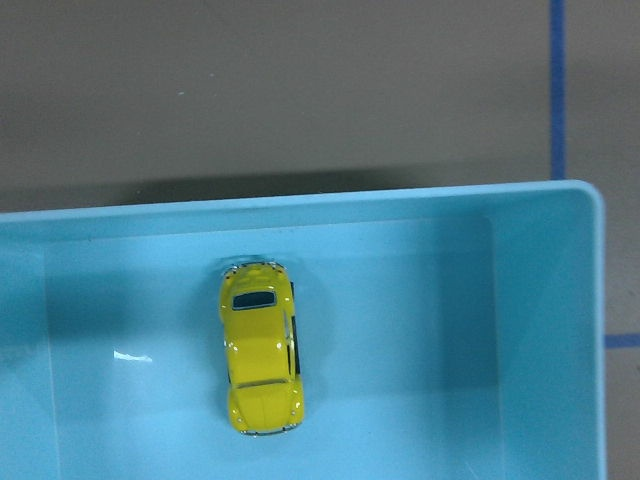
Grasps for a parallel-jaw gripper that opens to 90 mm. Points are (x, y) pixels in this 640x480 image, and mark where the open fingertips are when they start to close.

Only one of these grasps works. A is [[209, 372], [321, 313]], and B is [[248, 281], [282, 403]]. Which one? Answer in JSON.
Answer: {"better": "A", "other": "too_narrow"}

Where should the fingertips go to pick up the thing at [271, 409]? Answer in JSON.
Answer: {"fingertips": [[213, 348], [316, 339]]}

